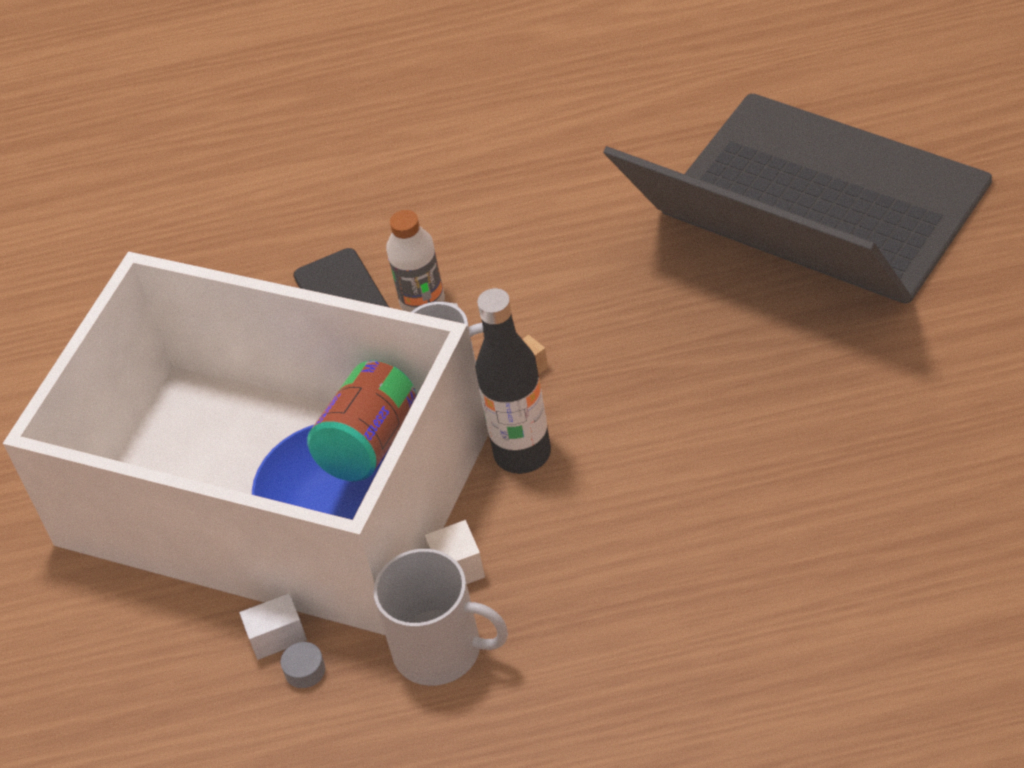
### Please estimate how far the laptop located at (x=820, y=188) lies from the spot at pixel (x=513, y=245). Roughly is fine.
0.3 m

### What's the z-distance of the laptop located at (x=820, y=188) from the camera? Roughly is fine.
2.3 m

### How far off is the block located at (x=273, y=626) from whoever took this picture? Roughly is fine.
2.0 m

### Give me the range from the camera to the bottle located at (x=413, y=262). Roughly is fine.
2.2 m

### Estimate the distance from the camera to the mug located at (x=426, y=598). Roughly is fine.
2.0 m

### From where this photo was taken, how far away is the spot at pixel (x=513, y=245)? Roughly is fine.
2.3 m

